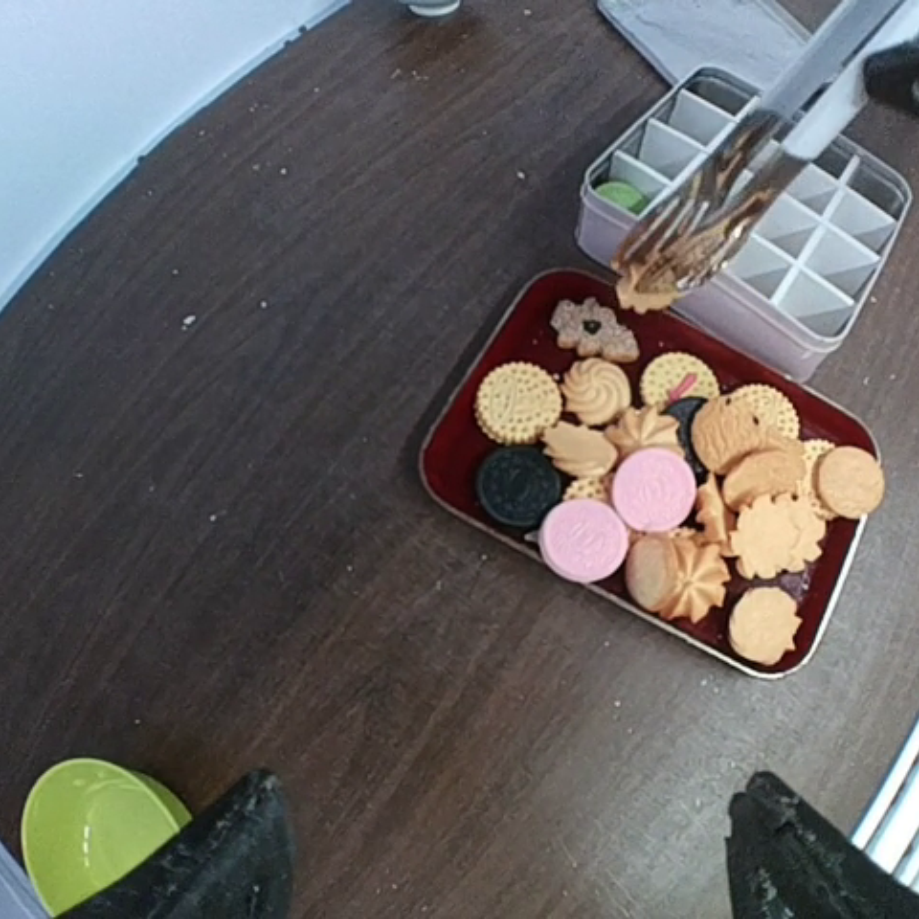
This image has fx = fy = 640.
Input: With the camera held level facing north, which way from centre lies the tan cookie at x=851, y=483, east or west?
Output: east
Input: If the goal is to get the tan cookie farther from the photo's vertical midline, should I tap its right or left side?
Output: left
